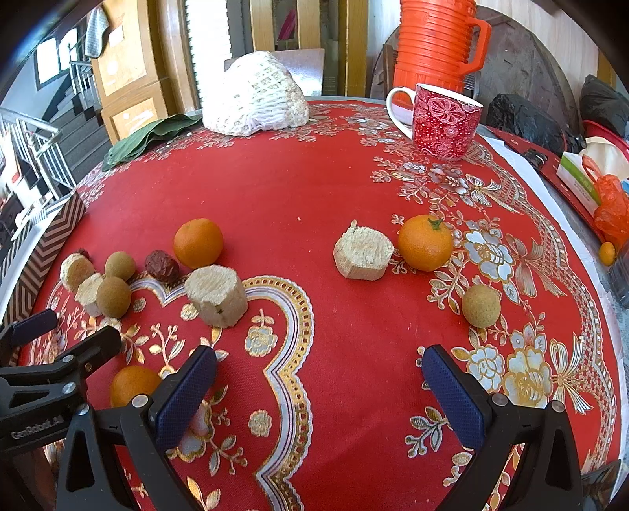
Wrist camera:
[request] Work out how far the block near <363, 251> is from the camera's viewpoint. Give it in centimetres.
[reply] 13.1
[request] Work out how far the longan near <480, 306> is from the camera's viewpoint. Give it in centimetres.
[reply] 10.8
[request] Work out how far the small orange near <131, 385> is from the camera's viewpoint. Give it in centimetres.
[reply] 7.4
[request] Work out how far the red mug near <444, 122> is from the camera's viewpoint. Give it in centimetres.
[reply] 19.7
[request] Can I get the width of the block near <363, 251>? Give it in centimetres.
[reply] 3.2
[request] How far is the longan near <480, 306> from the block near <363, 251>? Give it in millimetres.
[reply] 73
